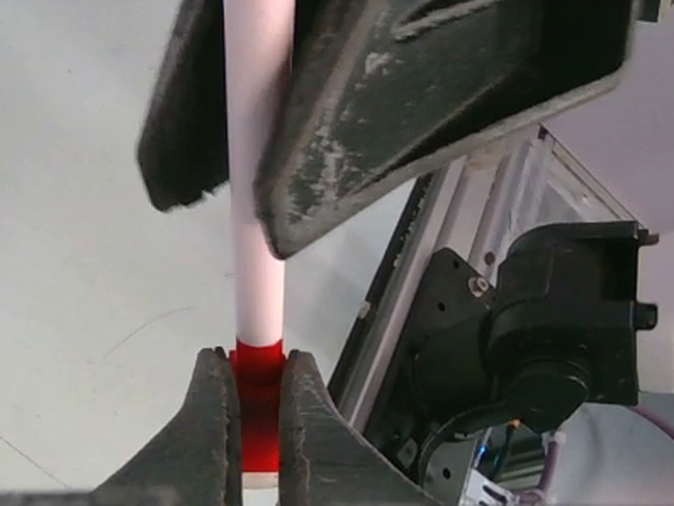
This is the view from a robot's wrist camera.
- nearer the camera, the point at (133, 381) or the point at (304, 177): point at (304, 177)
- the point at (474, 95) camera depth (centimetres): 12.9
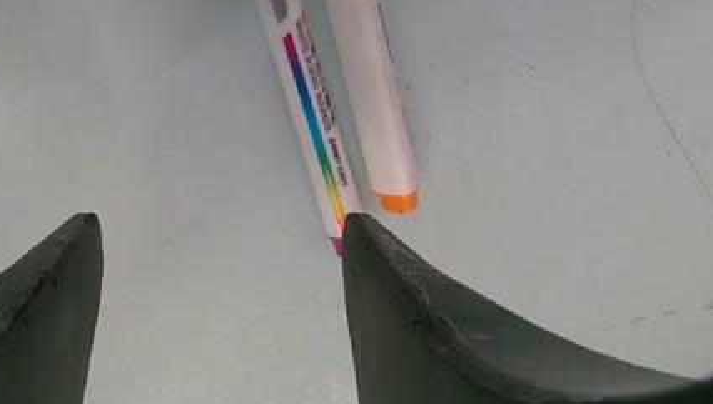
- nearer the camera, the point at (610, 276) or the point at (64, 376): point at (64, 376)
- the point at (531, 284) camera depth (centimetres): 23.2
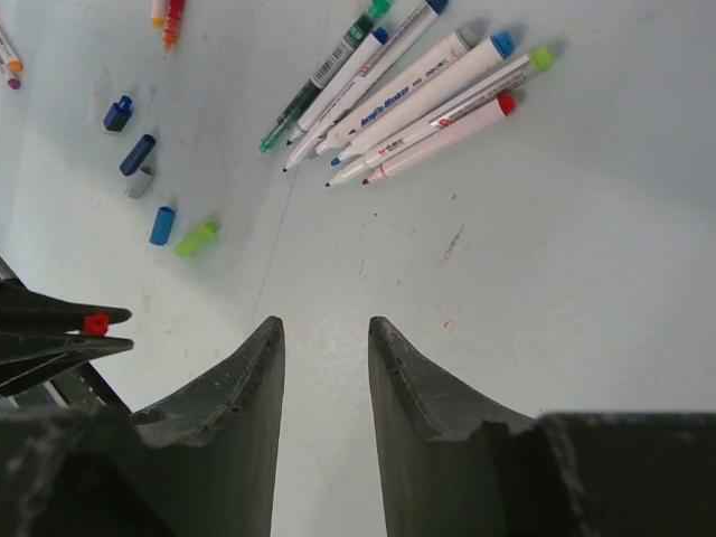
- nearer the camera, the point at (210, 496) or the point at (114, 257): point at (210, 496)
- the point at (224, 498) camera depth (centimetres): 7.1
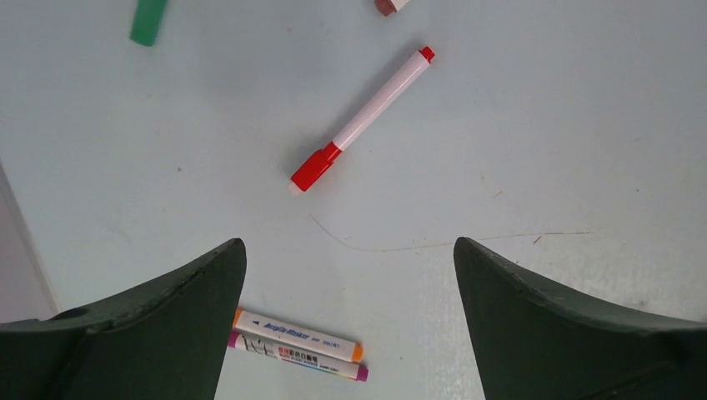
- nearer the camera, the point at (191, 75) or the point at (509, 55): point at (509, 55)
- the point at (638, 127) camera depth (centimetres): 18.5
